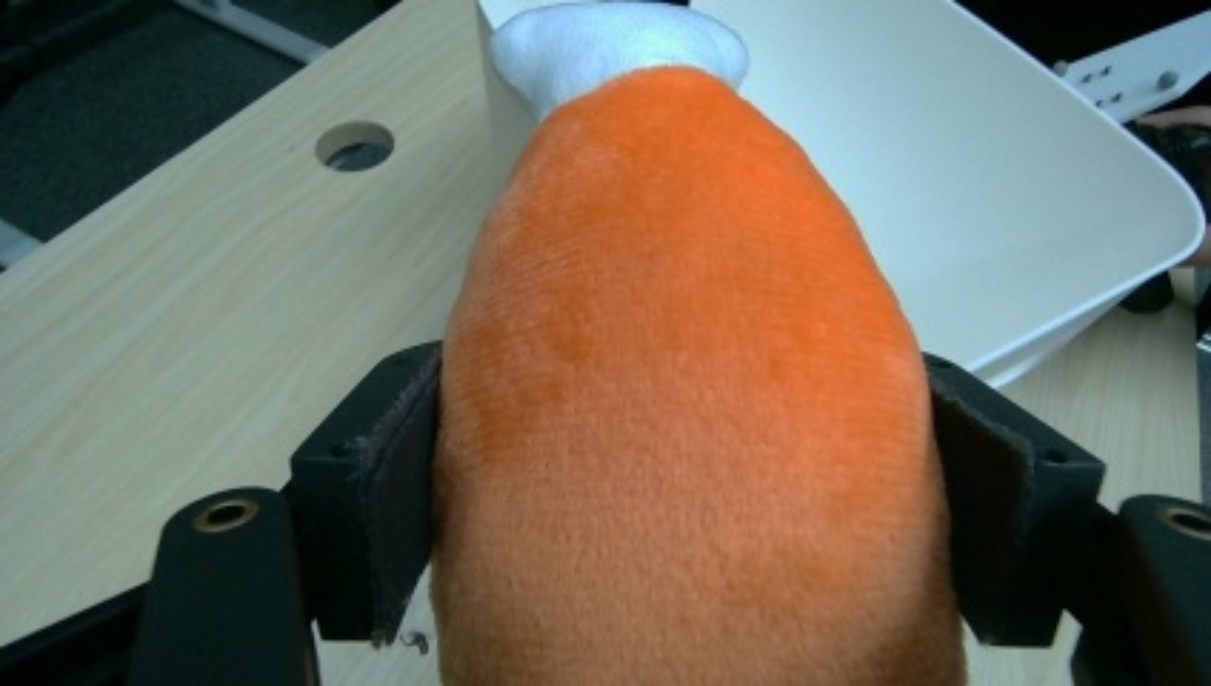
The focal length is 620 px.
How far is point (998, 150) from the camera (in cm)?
27.1
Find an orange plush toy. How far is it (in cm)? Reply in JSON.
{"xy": [692, 501], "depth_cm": 6.4}
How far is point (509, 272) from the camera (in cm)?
8.0
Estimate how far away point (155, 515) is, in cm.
26.5
